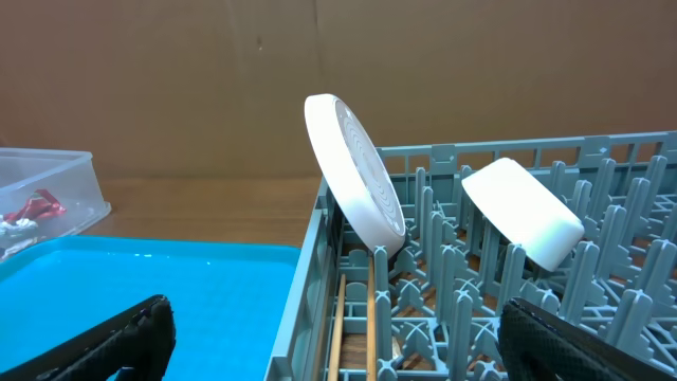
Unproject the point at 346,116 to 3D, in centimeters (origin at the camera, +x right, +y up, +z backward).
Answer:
(1.1, 7.1, -34.1)

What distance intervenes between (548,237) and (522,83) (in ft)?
1.122

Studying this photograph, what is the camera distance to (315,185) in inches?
24.52

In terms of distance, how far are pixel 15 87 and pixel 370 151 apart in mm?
765

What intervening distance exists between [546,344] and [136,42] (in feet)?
2.376

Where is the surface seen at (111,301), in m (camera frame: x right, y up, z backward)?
(-0.251, -0.126, -0.381)

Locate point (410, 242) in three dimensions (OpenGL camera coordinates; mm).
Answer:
(88, -63, -402)

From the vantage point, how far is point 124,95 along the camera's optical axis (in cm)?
65.2

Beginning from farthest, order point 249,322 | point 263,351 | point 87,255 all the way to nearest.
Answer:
point 87,255 → point 249,322 → point 263,351

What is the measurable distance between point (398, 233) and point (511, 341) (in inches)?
8.98

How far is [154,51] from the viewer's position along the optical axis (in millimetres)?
605

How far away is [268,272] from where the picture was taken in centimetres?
40.5

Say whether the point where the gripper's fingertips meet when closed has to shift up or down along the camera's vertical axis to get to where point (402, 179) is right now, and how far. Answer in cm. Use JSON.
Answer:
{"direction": "up", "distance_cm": 4.8}

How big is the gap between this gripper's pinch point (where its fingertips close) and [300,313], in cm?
13.2

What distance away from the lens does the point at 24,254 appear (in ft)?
1.504

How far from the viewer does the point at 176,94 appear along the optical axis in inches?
24.92

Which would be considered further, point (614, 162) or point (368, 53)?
point (368, 53)

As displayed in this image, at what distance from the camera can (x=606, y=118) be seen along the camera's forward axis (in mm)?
534

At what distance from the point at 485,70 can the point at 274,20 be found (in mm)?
342

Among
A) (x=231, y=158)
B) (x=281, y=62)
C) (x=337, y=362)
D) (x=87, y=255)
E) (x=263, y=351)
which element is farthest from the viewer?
(x=231, y=158)

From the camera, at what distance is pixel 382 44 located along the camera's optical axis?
540 mm

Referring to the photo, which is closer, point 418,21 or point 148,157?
point 418,21

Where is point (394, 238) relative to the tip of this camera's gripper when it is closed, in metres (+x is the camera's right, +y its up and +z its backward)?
(0.053, -0.010, -0.214)

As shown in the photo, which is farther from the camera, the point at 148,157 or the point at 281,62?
the point at 148,157

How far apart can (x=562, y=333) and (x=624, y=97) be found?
62.0 cm

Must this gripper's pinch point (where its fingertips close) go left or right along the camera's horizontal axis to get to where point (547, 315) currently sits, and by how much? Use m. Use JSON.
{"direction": "right", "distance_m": 0.049}

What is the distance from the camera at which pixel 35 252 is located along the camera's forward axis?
46.8 centimetres
